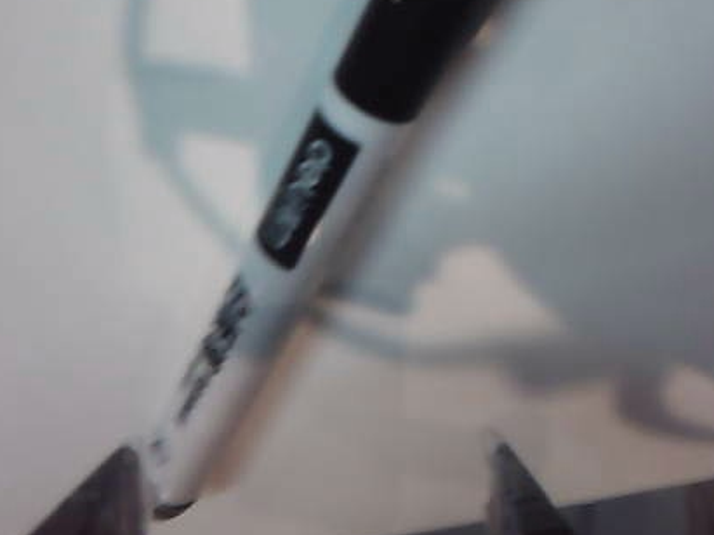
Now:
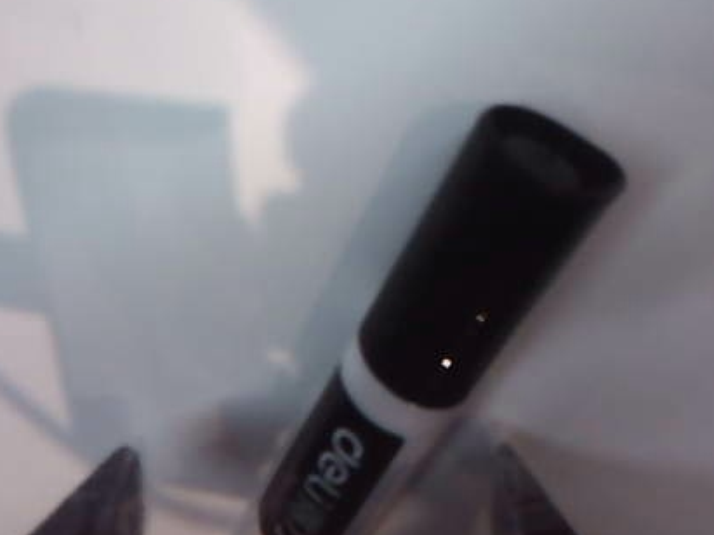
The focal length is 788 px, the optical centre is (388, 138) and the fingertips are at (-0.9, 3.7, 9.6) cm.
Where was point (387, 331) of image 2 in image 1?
[354, 61]
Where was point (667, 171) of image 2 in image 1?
out of view
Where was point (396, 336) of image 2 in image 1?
[359, 62]
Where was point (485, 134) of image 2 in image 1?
out of view
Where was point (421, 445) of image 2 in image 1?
[376, 152]
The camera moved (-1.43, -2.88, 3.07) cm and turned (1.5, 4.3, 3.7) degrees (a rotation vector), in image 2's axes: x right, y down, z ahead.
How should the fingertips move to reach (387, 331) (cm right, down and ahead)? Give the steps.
Match in image 1: (354, 61)
Lens distortion: small
Without the rotation = (354, 61) rotated by (-1.5, -4.3, -3.7) degrees = (290, 86)
Shift in y = 86 - 331 = -245 px
Pixels from centre = 86 - 138 = -52 px
Depth = (focal length * move down - pixels from centre * move ahead) / shift = (788 * (-2.88) - (-52) * 3.07) / (-245) = (-2269.44 - (-159.64)) / (-245) = -2109.8 / (-245) = 8.6 cm
Right of the camera = (x - centre x) * depth / focal length = (387 - 388) * 8.6 / 788 = 0.0 cm
Down from the camera = (y - centre y) * depth / focal length = (331 - 138) * 8.6 / 788 = 2.1 cm
Offset = (right, down, depth) - fingertips = (0.0, 2.1, 8.6) - (-0.9, 3.7, 9.6) = (0.9, -1.6, -1.0) cm
If I closed now, would that point be between the fingertips? no
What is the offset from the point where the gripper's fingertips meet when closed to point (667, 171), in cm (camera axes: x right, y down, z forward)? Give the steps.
Match in image 1: out of view, so can't triangulate
Depth by eye: about 8.4 cm
Right of the camera = (x - centre x) * depth / focal length = (667 - 388) * 8.4 / 788 = 3.0 cm
Down from the camera = (y - centre y) * depth / focal length = (171 - 138) * 8.4 / 788 = 0.4 cm
Offset = (right, down, depth) - fingertips = (3.0, 0.4, 8.4) - (-0.9, 3.7, 9.6) = (3.9, -3.3, -1.2) cm
If I closed now, would that point be between the fingertips? no
